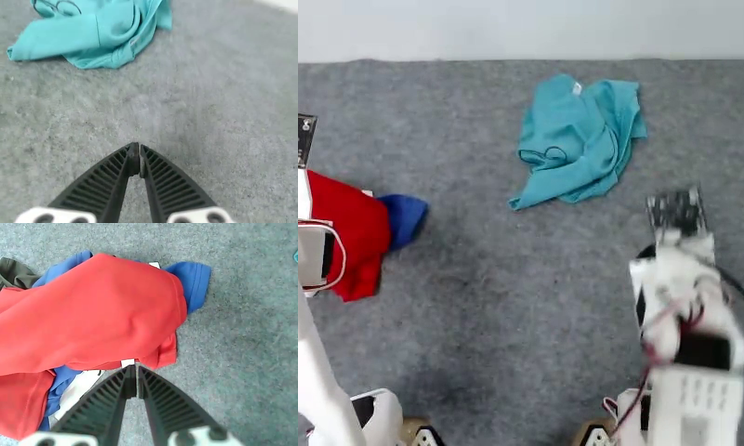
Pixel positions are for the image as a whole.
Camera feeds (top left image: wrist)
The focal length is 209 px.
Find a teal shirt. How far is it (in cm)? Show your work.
Pixel: (93, 32)
Edge pixels: (20, 34), (153, 34)
Span in the image = 153 - 20 = 133 px
Physical span ≈ 16.2 cm
Depth = focal length · physical span / span in the image = 209 · 16.2 / 133 = 25.5 cm
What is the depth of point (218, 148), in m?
0.26
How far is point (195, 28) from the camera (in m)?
0.32
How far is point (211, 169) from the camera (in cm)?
24.8
